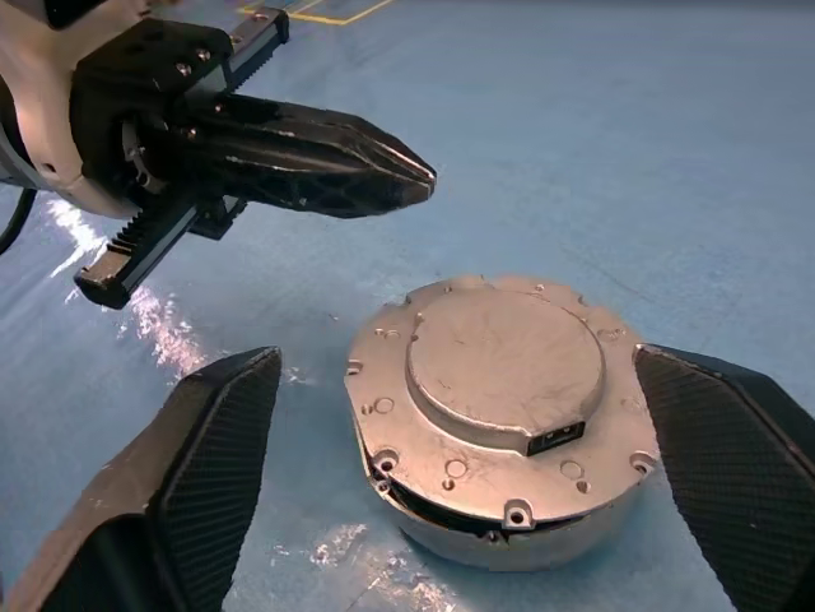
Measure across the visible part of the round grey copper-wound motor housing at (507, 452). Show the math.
Real size: about 9.3 cm
Edges: (477, 277), (528, 569)
Apparent size = sqrt((528 - 477)^2 + (569 - 277)^2) = 296 px
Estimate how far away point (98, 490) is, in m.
0.06
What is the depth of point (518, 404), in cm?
13.3
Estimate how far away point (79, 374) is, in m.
0.27
